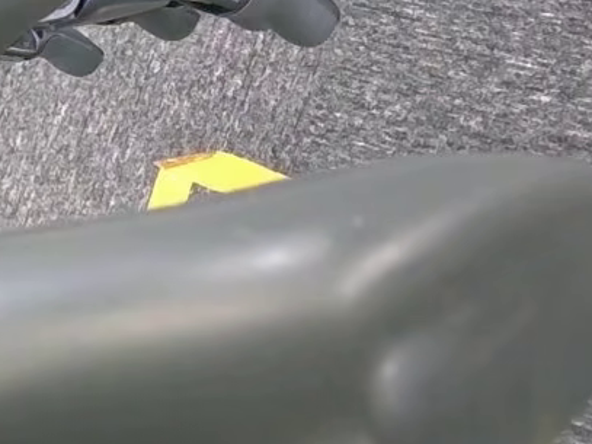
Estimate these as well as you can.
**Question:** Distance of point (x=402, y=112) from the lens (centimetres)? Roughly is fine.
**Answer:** about 53 cm

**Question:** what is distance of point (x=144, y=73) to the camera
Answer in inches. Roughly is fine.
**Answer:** about 22 in

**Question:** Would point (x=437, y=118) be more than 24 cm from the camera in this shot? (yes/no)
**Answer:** yes

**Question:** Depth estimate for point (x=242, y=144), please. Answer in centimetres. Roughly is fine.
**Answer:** about 55 cm

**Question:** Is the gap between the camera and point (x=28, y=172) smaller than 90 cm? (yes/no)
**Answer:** yes

